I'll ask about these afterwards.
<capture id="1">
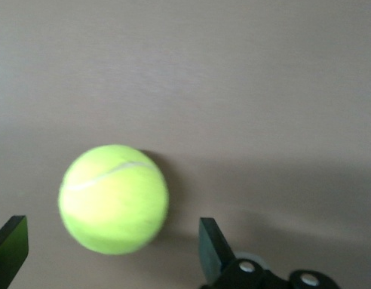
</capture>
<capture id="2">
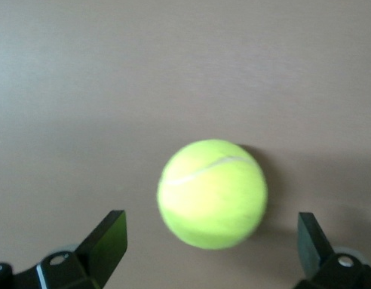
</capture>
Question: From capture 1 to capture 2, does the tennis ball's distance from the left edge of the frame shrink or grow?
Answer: grow

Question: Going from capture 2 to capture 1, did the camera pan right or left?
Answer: right

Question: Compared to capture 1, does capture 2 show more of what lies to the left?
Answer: yes

